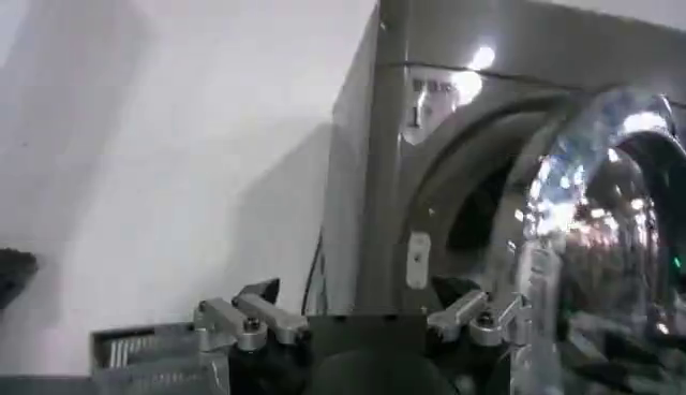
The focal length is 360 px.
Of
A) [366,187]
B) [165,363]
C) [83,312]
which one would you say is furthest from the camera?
[83,312]

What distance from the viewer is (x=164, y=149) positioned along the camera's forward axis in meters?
1.162

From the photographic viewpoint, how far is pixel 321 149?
1.255 metres

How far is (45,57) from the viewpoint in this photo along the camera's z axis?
45.86 inches

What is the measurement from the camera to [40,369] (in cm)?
101.9

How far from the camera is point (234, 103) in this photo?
122.2 centimetres

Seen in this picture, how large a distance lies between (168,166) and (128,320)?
492 millimetres

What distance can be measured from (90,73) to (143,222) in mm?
533

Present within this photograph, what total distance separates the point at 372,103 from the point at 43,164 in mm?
1134

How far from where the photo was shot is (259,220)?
118.8 centimetres

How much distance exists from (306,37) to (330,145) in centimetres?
42.4

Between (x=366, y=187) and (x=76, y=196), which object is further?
(x=76, y=196)

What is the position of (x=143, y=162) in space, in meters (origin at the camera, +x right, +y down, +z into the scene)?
(-0.654, -0.128, 1.146)

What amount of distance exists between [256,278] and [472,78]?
0.892 m

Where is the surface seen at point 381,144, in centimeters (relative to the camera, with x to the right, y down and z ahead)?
(5.7, -8.9, 54.8)

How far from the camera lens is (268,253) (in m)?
1.178

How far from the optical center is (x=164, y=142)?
45.88 inches

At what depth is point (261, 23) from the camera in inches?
50.36

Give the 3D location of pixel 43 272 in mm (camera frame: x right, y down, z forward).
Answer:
(-907, 211, 1060)

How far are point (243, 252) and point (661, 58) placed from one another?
3.682 feet

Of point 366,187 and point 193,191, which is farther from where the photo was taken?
point 193,191

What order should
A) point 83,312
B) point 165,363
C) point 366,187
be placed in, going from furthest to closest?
point 83,312 → point 165,363 → point 366,187

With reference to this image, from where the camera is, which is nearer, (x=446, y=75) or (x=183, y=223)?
(x=446, y=75)
